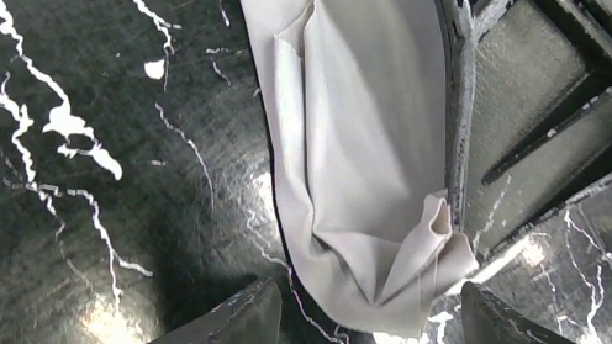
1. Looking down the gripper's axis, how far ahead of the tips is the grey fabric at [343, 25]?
Something like 3.3 in.
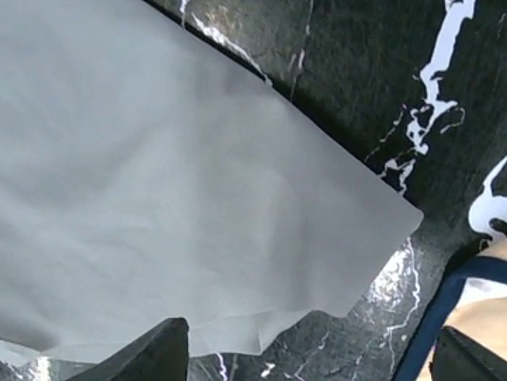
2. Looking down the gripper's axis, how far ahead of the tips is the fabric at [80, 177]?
Something like 3.0 in.
